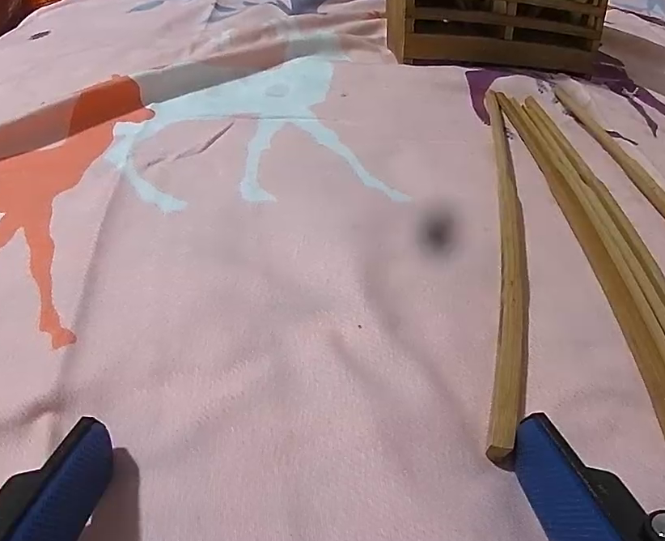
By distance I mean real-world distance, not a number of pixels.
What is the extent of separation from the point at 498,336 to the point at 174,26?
363 millimetres

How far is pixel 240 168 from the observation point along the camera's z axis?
203 mm

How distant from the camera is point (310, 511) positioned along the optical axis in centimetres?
10.2

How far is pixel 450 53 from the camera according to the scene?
11.39 inches

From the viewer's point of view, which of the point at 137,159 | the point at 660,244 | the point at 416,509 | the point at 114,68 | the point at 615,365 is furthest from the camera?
the point at 114,68

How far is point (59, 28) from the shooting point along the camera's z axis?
40.8 centimetres

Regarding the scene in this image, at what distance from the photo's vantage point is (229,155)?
21.1 cm

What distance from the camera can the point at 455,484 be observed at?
0.106m

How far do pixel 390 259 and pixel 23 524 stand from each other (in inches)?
5.13

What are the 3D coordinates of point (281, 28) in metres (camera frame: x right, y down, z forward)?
(-0.036, -0.178, 0.335)

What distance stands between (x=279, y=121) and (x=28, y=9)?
2.121 meters

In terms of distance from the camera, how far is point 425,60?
11.57 inches

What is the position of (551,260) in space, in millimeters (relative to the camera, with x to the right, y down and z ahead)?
(77, -4, 164)

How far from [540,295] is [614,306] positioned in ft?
0.089

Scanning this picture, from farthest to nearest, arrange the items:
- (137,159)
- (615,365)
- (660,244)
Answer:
1. (137,159)
2. (660,244)
3. (615,365)

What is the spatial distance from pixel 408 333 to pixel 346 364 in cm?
2.1

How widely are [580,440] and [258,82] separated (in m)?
0.242

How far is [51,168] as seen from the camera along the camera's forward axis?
20.8 centimetres

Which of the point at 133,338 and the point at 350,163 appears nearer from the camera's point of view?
the point at 133,338

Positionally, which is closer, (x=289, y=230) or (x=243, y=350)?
(x=243, y=350)

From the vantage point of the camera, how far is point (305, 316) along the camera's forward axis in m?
0.145

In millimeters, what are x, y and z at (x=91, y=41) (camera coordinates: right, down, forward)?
(-203, -196, 355)
